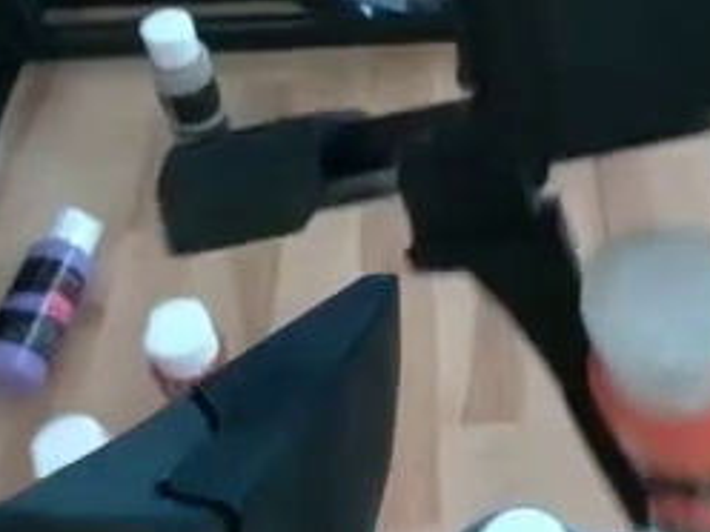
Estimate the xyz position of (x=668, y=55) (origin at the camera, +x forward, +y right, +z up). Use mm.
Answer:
(107, 38, 25)

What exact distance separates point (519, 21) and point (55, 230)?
1.496 ft

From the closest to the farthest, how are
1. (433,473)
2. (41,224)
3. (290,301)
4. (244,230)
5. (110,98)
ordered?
(244,230)
(433,473)
(290,301)
(41,224)
(110,98)

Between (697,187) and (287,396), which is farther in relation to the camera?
(697,187)

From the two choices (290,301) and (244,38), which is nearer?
(290,301)

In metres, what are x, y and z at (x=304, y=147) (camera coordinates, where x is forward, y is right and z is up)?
(0.168, -0.008, 0.021)

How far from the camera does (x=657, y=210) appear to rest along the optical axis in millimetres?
522

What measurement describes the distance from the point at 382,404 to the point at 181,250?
0.291 feet

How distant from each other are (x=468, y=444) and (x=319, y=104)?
9.92 inches

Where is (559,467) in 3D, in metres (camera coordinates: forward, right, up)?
(0.445, 0.098, -0.095)

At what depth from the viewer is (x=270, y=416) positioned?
7.3 cm

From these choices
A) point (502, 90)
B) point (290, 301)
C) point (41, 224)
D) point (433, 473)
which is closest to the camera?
point (502, 90)

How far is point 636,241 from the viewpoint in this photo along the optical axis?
0.152m

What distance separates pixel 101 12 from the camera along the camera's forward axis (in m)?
0.665

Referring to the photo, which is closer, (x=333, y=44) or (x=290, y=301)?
(x=290, y=301)

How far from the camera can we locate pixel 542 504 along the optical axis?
1.431 ft

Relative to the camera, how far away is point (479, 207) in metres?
0.170

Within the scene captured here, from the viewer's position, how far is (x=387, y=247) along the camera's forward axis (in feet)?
1.749

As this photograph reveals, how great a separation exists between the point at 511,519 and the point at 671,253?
13.8 cm

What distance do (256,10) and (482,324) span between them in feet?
0.943

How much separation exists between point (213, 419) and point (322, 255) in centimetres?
46.3

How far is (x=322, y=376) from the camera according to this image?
80 mm

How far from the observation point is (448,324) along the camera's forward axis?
499mm
